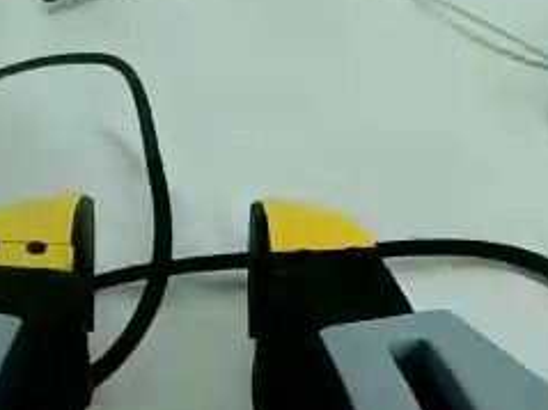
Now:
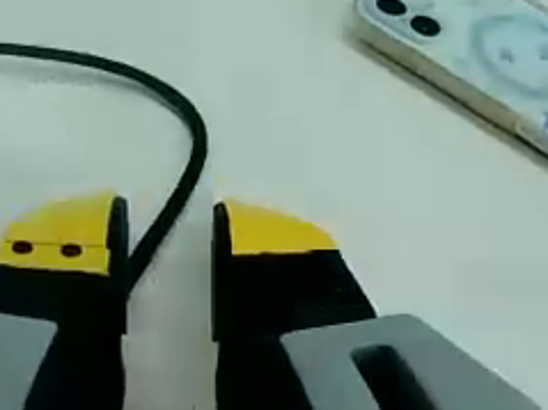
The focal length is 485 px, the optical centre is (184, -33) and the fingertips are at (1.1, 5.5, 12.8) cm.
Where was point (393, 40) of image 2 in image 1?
out of view
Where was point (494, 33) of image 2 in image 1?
out of view
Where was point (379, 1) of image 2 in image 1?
out of view
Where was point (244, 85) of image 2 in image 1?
[453, 188]
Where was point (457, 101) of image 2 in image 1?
out of view
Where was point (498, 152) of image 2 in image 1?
out of view
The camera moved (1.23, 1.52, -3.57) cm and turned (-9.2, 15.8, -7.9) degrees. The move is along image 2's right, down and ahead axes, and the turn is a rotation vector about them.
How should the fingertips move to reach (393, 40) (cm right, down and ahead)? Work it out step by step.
Same point in image 1: out of view, so can't triangulate
Depth by eye ≈ 17.9 cm
Right of the camera ≈ 8.3 cm
Down from the camera ≈ 2.9 cm
Offset = (right, down, depth) − fingertips = (8.3, 2.9, 17.9) − (1.1, 5.5, 12.8) = (7.2, -2.6, 5.1) cm
Is that point where the fingertips would close? no
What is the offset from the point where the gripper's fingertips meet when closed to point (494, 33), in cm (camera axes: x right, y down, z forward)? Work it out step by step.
Same point in image 1: out of view, so can't triangulate
Depth by eye ≈ 17.5 cm
Right of the camera ≈ 13.2 cm
Down from the camera ≈ 2.8 cm
Offset = (right, down, depth) − fingertips = (13.2, 2.8, 17.5) − (1.1, 5.5, 12.8) = (12.1, -2.7, 4.7) cm
Is that point where the fingertips would close? no
